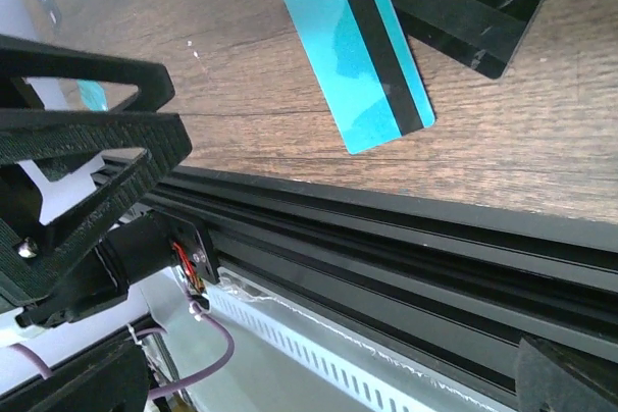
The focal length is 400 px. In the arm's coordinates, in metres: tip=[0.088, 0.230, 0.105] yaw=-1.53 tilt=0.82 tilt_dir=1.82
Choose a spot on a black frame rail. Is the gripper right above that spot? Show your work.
Black frame rail: at (441, 281)
Spot straight below the gripper: (514, 215)
Error right in the picture ≈ -0.023 m
Error up in the picture ≈ -0.050 m
Picture right, in the arm's axes = (cos(yaw), sin(yaw)) = (cos(-1.53), sin(-1.53)) = (0.041, -0.999)
Picture up, in the arm's axes = (-sin(yaw), cos(yaw)) = (0.999, 0.041)
Move = error right * picture right + error up * picture up = -0.023 * (0.041, -0.999) + (-0.050) * (0.999, 0.041) = (-0.051, 0.021) m
Target = tip + move = (0.088, 0.230) + (-0.051, 0.021) = (0.037, 0.251) m
Length of the move = sqrt((-0.051)^2 + 0.021^2) = 0.055 m
Lined up (within 0.02 m)? 0.055 >= 0.02, so no
